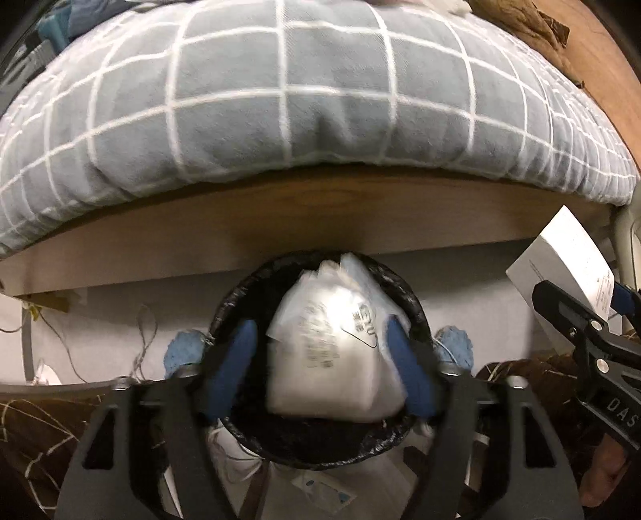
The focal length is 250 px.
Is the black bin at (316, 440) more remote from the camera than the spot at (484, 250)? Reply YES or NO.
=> NO
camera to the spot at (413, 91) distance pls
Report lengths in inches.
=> ~3.4 inches
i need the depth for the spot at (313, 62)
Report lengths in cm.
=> ~7.8 centimetres
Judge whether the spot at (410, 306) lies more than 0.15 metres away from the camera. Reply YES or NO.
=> YES
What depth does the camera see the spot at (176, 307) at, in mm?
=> ~515 millimetres
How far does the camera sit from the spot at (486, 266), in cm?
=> ~60.3 centimetres
